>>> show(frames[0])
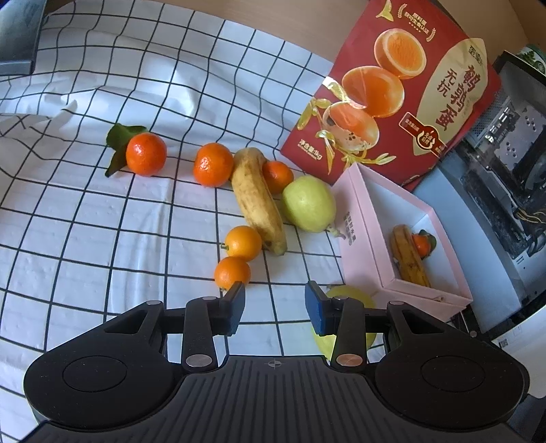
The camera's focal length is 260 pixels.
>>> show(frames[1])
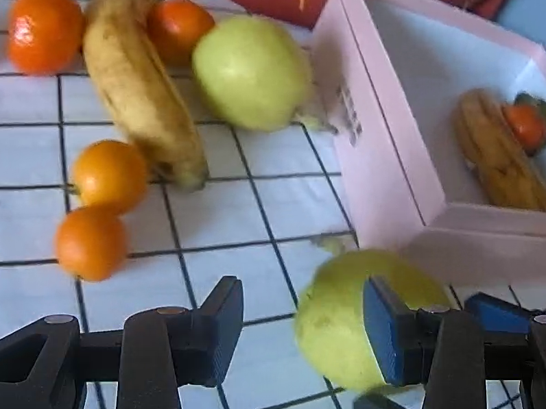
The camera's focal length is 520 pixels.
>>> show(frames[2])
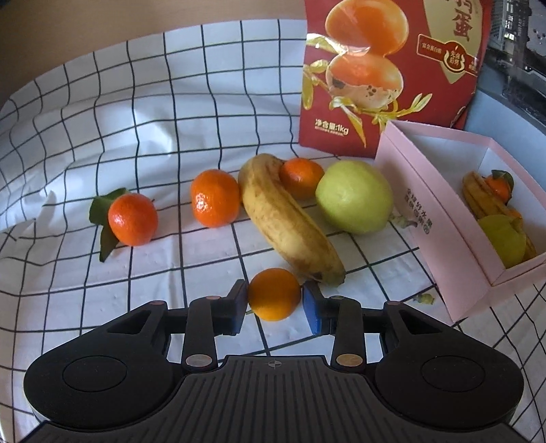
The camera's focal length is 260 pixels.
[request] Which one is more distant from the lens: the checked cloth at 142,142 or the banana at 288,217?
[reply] The checked cloth.
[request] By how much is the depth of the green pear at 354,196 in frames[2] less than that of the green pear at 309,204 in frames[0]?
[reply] 0.085 m.
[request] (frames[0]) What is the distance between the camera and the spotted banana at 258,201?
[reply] Roughly 0.250 m.
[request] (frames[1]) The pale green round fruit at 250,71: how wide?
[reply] Roughly 0.059 m.
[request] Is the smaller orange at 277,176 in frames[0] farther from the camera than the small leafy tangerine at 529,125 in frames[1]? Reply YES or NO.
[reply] NO.
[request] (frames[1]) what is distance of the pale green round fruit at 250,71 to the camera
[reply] Roughly 0.254 m.
